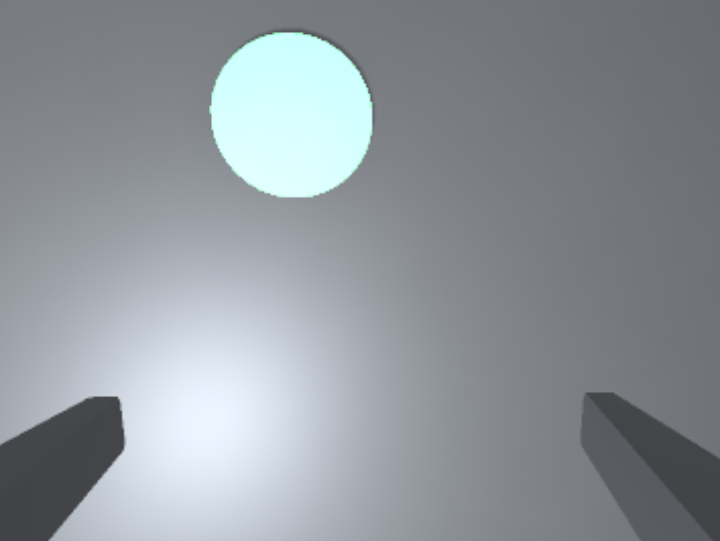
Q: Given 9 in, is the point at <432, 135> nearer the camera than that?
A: no
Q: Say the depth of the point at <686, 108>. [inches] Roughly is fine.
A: 14 in
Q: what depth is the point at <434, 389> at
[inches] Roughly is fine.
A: 14 in
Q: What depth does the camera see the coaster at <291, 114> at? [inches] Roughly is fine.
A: 13 in
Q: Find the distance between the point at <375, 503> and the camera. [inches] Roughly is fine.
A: 15 in
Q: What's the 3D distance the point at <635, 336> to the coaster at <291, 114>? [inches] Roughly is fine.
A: 10 in
